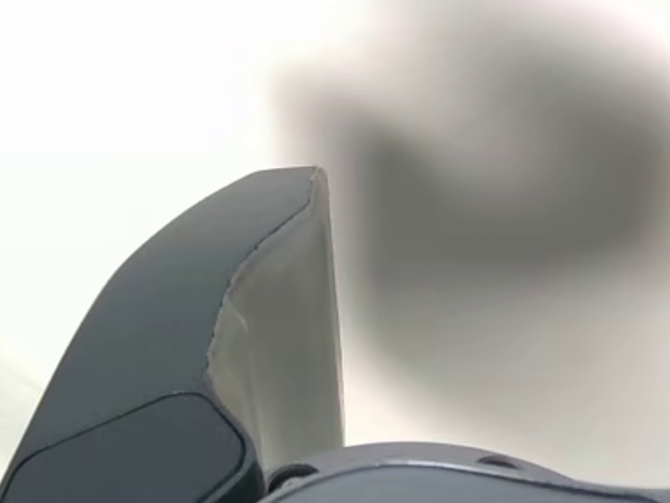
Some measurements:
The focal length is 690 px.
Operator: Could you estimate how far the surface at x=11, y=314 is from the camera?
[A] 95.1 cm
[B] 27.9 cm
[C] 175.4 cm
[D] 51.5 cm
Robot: [B] 27.9 cm
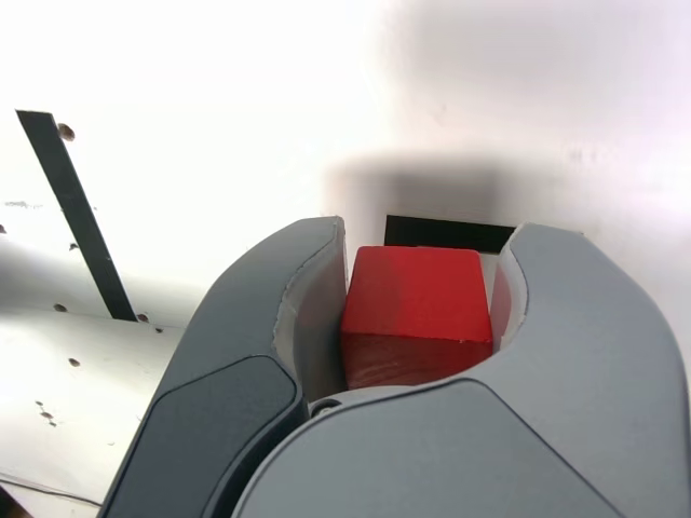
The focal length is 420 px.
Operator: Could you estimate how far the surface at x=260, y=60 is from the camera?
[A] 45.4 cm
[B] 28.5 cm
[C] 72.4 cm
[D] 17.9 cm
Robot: [D] 17.9 cm
